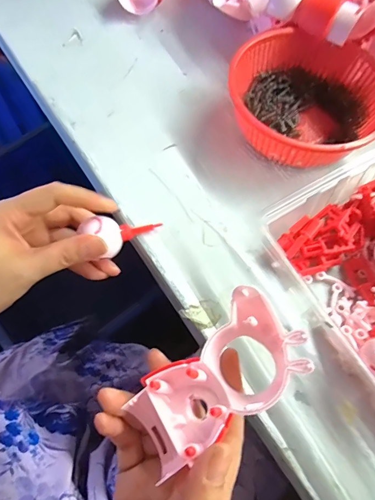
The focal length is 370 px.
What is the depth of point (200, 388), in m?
0.185
